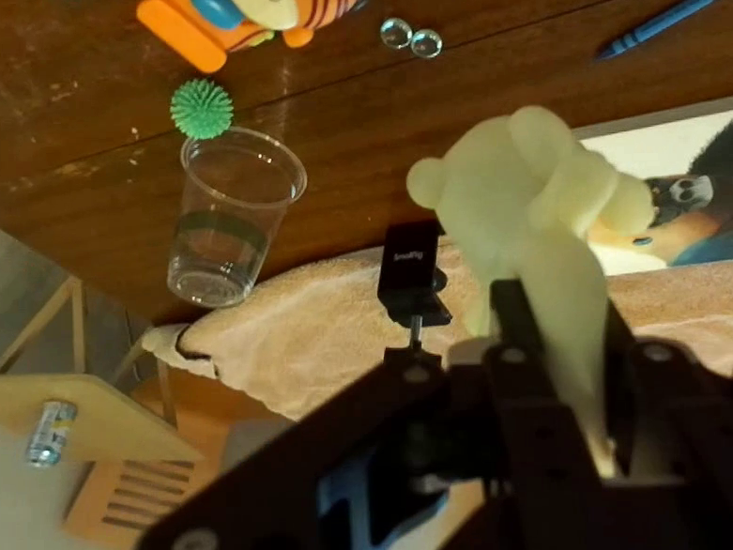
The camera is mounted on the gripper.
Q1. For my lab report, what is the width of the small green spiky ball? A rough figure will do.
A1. 0.04 meters

